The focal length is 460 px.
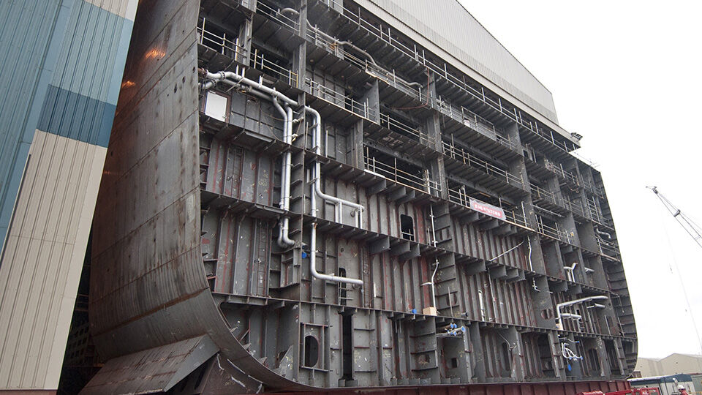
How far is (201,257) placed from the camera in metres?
10.9

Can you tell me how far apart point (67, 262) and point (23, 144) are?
2.98m

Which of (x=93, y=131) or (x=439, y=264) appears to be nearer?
(x=93, y=131)

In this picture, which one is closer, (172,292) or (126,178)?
(172,292)

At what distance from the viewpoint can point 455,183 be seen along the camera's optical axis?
74.4 feet

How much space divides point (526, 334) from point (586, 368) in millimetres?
5972

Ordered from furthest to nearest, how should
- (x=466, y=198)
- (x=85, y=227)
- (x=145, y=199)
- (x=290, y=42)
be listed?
(x=466, y=198)
(x=290, y=42)
(x=145, y=199)
(x=85, y=227)

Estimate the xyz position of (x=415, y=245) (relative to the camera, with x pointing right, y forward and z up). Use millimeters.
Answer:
(2397, 16969, -1774)

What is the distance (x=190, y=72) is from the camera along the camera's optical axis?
12.8 m

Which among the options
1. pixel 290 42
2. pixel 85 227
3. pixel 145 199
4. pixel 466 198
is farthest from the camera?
pixel 466 198

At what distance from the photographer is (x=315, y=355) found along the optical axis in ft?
42.8

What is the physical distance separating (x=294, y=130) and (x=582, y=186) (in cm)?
2365

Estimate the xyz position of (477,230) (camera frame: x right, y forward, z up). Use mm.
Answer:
(5868, 21312, -1548)

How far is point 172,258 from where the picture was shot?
1199 cm

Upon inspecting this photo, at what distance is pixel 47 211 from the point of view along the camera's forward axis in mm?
10906

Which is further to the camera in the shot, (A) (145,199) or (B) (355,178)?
(B) (355,178)

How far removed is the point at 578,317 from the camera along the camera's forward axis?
2306 centimetres

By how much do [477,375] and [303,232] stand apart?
353 inches

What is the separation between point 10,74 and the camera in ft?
37.2

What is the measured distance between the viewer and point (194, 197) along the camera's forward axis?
37.3 ft

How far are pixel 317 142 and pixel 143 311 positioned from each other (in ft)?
24.1

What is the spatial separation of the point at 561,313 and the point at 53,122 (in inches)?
932

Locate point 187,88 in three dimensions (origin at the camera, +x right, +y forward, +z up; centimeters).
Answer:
(-454, 1273, 302)
